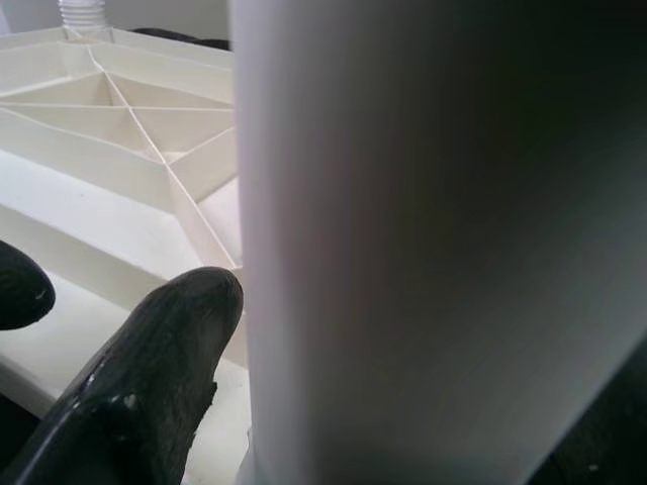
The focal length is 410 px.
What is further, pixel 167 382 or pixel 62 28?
pixel 62 28

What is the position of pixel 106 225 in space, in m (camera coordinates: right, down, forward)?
(-0.118, -0.006, 0.223)

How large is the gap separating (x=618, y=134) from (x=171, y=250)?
19.9cm

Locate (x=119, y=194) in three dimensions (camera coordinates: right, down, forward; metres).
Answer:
(-0.125, -0.026, 0.250)

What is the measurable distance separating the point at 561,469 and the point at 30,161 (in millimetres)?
323

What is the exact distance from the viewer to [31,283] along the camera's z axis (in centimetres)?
10.6

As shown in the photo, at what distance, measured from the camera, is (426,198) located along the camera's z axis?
4.8 cm

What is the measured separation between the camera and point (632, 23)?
40 millimetres

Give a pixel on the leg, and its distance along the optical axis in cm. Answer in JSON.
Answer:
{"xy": [435, 243], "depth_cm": 5.0}

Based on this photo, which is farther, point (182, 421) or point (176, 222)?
point (176, 222)

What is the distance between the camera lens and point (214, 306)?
0.249 feet

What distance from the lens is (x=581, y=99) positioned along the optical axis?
43mm

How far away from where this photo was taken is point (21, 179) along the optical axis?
0.255 m

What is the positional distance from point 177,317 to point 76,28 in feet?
1.654

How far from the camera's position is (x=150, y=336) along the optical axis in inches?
2.50

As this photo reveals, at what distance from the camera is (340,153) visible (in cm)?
5.1

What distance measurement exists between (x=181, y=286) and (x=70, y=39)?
491mm

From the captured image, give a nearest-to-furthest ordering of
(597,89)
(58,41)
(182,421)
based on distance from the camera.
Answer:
1. (597,89)
2. (182,421)
3. (58,41)
